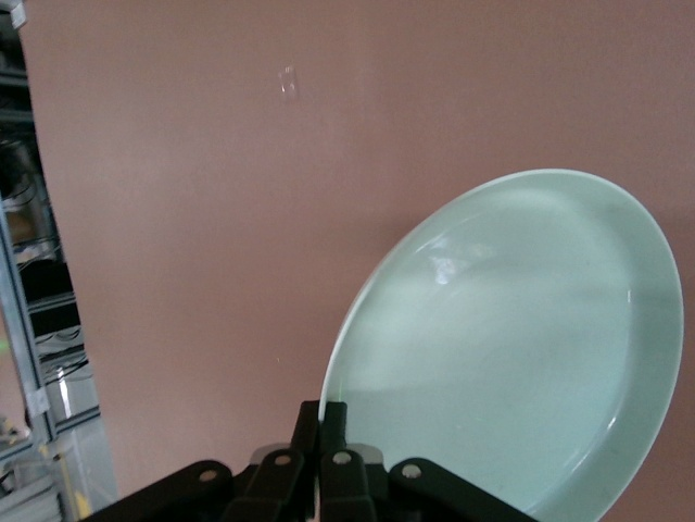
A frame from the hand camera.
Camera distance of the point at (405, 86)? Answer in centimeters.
33.2 cm.

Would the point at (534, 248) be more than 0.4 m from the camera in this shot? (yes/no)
No.

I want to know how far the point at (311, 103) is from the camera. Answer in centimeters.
39.2 cm.

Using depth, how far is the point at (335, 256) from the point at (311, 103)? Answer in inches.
5.7 in.

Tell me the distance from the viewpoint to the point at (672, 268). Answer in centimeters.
17.7 cm.

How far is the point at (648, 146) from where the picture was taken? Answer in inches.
9.7 in.

